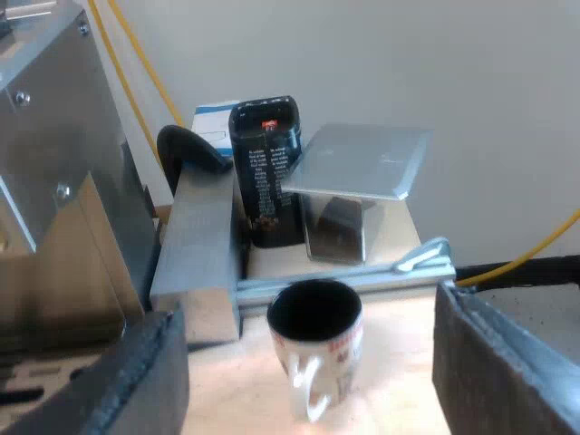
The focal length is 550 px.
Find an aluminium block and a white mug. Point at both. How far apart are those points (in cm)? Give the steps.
Aluminium block: pixel (195, 254), depth ≈ 59.1 cm
White mug: pixel (314, 349), depth ≈ 44.3 cm
Offset across the image ≈ 14.1 cm
Depth offset = 59.1 − 44.3 = 14.8 cm
Straight-line distance = √(offset across the image² + depth offset²) = √(14.1² + 14.8²) = 20.4 cm
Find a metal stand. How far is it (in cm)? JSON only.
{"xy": [358, 163], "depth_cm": 61.3}
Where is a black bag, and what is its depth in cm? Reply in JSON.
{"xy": [267, 172], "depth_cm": 65.0}
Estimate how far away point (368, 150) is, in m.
0.636
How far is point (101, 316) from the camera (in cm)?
55.1
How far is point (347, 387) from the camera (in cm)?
50.2
